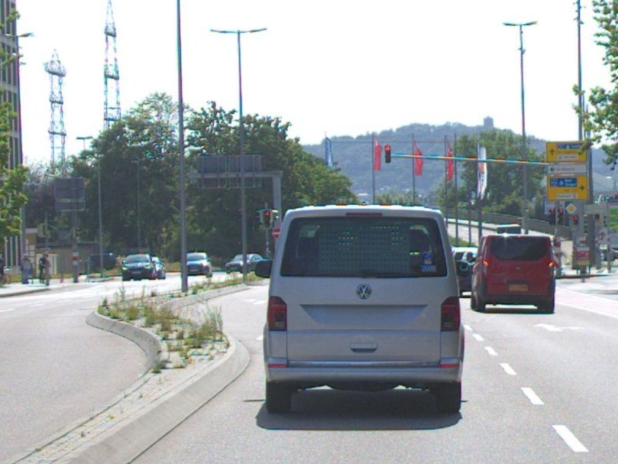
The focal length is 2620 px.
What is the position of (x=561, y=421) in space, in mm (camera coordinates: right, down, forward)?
(2293, 1706, 23632)

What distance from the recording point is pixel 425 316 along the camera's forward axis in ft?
76.5

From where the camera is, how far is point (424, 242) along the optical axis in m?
23.5

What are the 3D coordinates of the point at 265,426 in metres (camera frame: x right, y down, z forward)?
(-0.38, 1.69, 22.89)

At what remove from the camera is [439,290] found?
2334 cm

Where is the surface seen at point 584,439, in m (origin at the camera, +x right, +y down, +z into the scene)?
(2.25, 1.68, 21.25)

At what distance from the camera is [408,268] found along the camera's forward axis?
23.4 m

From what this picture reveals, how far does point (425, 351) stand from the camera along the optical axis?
23.3 m

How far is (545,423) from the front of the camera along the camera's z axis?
23.3m

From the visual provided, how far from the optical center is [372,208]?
77.0ft

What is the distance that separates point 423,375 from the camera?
76.2 ft

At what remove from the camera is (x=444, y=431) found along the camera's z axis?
22.2 meters
